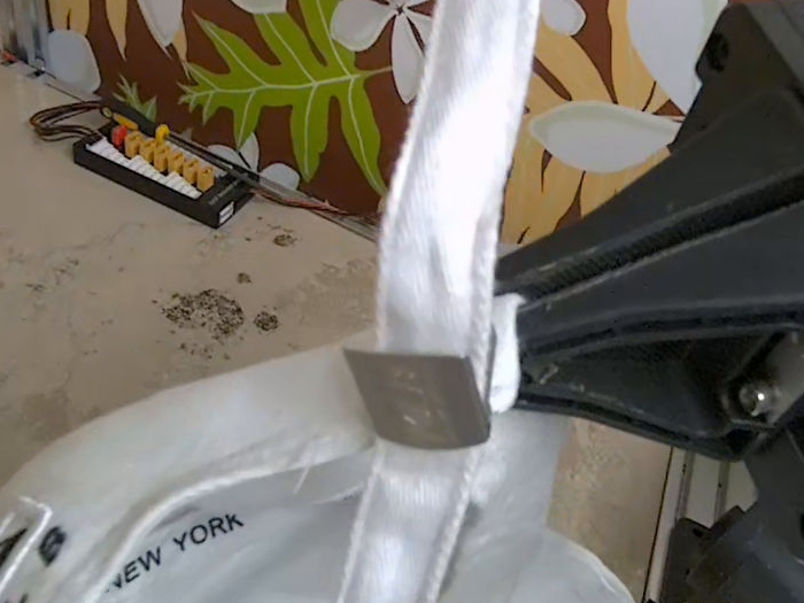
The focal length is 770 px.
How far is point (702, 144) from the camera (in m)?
0.14
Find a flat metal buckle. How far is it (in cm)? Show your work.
Pixel: (418, 395)
Edges: (360, 396), (485, 406)
Size in pixels = sqrt((485 - 360)^2 + (406 - 396)^2) = 125 px
Physical size ≈ 1.9 cm
Distance = focal length * physical size / size in pixels = 770 * 1.9 / 125 = 11.7 cm
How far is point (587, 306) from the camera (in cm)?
13.0
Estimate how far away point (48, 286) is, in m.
0.56
